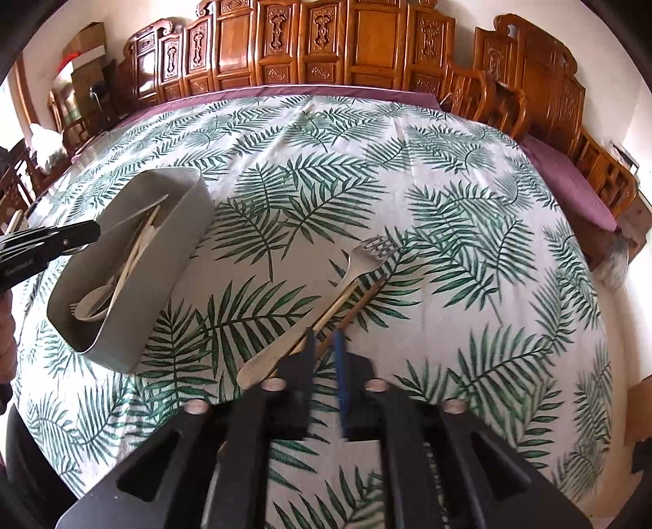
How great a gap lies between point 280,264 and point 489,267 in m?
0.202

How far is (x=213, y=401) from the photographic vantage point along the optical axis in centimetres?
15.1

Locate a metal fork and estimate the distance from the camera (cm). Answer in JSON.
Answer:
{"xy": [321, 304], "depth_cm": 19.3}

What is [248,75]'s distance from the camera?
3.060 feet

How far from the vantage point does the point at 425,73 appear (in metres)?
0.778

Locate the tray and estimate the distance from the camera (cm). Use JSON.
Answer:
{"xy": [162, 260], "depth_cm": 18.1}

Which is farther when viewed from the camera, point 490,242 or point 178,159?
point 178,159

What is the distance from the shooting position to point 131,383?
150 mm

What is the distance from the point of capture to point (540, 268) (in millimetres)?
211

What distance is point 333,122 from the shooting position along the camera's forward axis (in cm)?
38.2

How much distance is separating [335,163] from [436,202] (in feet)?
0.446

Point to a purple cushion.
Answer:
(570, 183)

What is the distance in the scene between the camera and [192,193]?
0.651 ft

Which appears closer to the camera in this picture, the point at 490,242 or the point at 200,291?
the point at 200,291

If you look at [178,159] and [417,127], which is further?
[417,127]

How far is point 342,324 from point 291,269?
0.211 ft

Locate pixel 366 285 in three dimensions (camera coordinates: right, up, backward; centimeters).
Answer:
(3.4, -0.9, -20.3)

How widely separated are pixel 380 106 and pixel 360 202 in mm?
342

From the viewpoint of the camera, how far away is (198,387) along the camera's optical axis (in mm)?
156

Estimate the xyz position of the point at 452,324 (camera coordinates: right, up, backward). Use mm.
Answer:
(104, -41, -182)

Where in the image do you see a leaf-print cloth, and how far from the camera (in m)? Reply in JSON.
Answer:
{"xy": [448, 203], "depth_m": 0.261}
